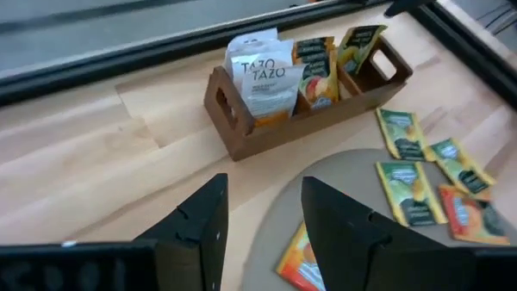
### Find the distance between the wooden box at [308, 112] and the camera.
It's roughly 0.286m from the lens.

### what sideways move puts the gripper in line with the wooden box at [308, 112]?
I'd say 0.055m to the right.

